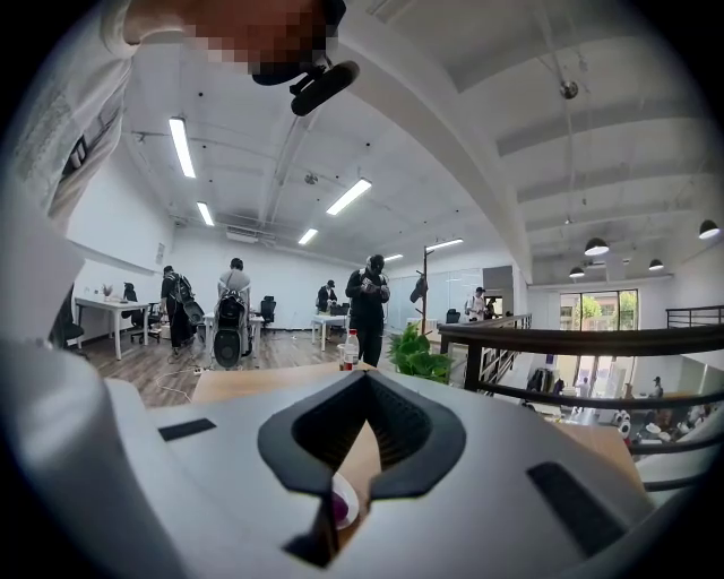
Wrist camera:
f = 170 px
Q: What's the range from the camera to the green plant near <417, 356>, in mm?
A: 465
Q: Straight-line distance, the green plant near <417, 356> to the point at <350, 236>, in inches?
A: 232.0
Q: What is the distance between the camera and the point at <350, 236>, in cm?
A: 595.7
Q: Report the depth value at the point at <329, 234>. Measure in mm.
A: 5908
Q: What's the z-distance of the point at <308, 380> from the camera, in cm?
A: 62.0
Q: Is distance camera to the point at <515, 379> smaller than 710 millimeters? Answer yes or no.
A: No
